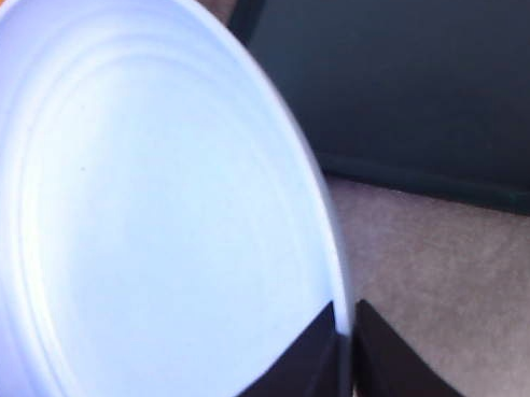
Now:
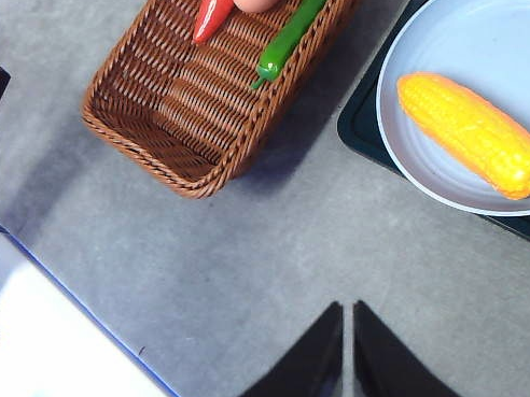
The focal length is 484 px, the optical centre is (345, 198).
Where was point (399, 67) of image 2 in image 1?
hidden
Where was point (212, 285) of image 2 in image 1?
hidden
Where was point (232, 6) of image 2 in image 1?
hidden
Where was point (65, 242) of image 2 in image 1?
out of view
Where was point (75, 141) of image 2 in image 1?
out of view
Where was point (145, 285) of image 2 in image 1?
hidden
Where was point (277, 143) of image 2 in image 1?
hidden
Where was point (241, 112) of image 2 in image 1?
hidden
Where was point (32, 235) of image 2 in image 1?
out of view
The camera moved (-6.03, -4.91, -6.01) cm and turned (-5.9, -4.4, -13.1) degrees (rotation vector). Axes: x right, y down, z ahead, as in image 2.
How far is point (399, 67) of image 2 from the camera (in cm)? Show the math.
Match in image 1: hidden, so can't triangulate
Depth ≈ 38.9 cm
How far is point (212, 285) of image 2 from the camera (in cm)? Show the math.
Match in image 1: hidden, so can't triangulate
Depth ≈ 42.3 cm
